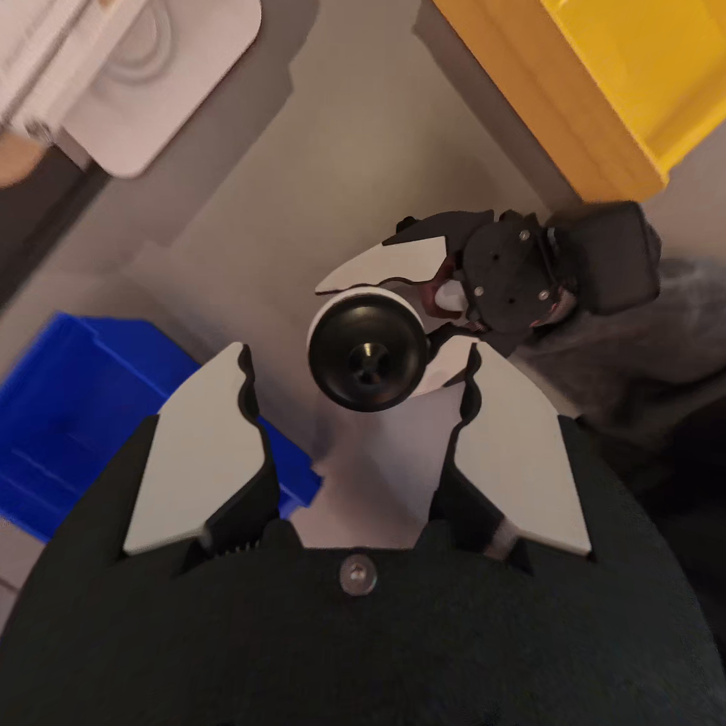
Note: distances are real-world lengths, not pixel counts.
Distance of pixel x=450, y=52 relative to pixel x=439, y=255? About 260 millimetres
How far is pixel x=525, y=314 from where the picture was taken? About 203 millimetres
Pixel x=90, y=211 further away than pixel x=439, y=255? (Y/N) Y
